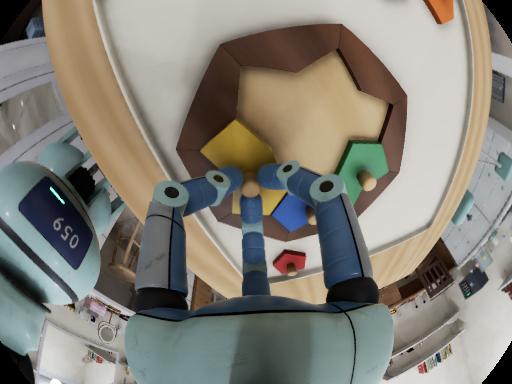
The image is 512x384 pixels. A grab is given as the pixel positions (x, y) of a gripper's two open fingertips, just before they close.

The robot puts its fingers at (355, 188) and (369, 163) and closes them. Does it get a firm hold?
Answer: Yes

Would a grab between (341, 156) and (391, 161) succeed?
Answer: No

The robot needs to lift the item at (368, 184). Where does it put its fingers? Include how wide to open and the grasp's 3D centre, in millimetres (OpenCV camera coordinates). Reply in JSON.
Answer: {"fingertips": [[348, 189], [376, 161]], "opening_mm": 37, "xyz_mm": [96, -14, 141]}

